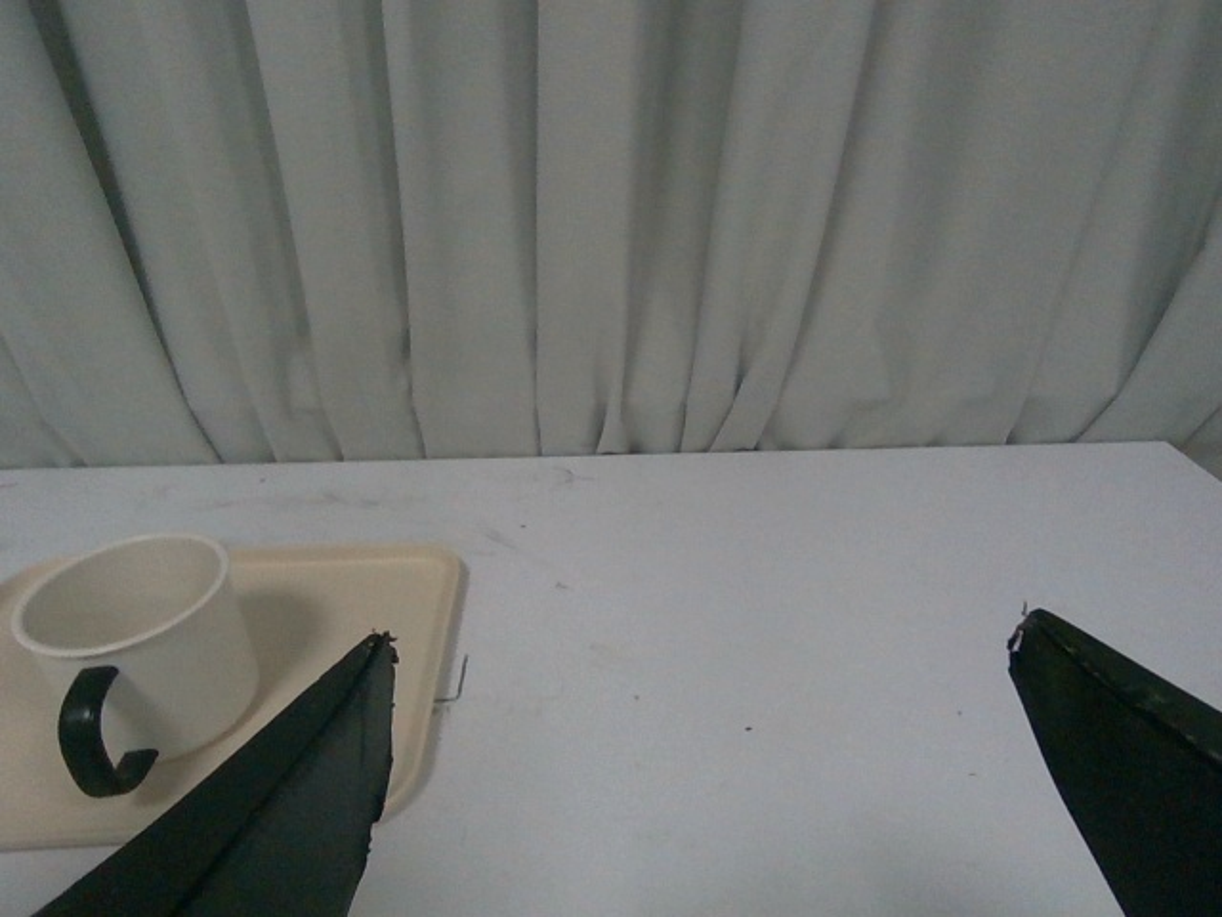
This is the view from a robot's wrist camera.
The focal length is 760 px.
Looking at this picture, how long is the mug?
1: 11.8 cm
2: 5.6 cm
1
How far does the handle lie from the point of view of this shot?
1: 56.1 cm
2: 17.8 cm
3: 31.6 cm
4: 99.5 cm
3
Compute the depth of the mug in camera coordinates.
1: 13.1 cm
2: 21.3 cm
3: 34.6 cm
3
